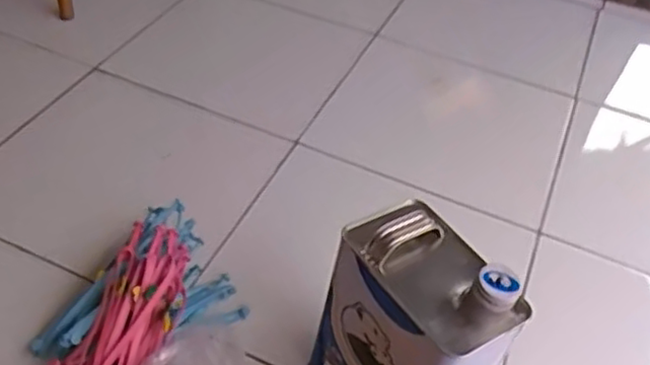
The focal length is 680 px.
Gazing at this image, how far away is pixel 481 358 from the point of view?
587 millimetres

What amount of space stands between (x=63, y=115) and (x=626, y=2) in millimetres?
1166

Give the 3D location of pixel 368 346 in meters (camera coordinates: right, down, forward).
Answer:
(0.042, 0.161, 0.664)

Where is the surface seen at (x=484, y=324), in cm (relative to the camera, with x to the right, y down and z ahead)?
(13.6, 12.3, 59.3)

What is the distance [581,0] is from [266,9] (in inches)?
28.14

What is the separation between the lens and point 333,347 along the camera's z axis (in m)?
0.727

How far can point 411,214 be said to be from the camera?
65.3 centimetres

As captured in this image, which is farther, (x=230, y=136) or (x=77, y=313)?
(x=230, y=136)

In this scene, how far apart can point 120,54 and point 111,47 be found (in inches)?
0.88

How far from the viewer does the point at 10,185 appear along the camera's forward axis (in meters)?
0.947

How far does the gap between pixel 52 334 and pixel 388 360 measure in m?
0.372

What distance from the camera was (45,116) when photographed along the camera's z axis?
1.063 meters

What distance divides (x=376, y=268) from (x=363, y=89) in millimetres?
631

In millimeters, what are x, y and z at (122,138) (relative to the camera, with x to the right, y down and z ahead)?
(-307, -67, 1004)

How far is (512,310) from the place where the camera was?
1.977ft

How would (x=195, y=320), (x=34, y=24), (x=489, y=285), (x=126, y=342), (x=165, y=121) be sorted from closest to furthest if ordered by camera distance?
(x=489, y=285) < (x=126, y=342) < (x=195, y=320) < (x=165, y=121) < (x=34, y=24)

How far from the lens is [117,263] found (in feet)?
2.473

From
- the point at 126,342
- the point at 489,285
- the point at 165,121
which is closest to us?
the point at 489,285

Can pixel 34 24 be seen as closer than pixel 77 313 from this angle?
No

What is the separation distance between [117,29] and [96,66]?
0.112 metres

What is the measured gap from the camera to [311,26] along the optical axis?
1.283 meters

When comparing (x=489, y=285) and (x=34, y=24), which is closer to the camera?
(x=489, y=285)

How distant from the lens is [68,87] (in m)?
1.091
